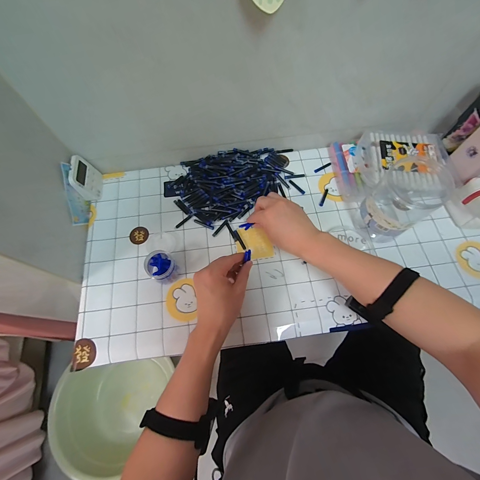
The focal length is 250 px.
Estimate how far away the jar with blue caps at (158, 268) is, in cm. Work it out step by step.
Edge pixels: (144, 266), (177, 266)
Real size ≈ 6.2 cm
Size in the image = 177 - 144 = 33 px
Distance from the camera = focal length * real size / size in the image = 250 * 6.2 / 33 = 47.0 cm
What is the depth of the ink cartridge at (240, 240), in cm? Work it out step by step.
Edge pixels: (234, 230), (244, 250)
Real size ≈ 4.7 cm
Size in the image = sqrt((244 - 234)^2 + (250 - 230)^2) = 22 px
Distance from the camera = focal length * real size / size in the image = 250 * 4.7 / 22 = 53.4 cm
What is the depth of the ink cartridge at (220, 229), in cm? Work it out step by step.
Edge pixels: (227, 220), (212, 236)
Real size ≈ 4.6 cm
Size in the image = sqrt((227 - 212)^2 + (236 - 220)^2) = 22 px
Distance from the camera = focal length * real size / size in the image = 250 * 4.6 / 22 = 52.3 cm
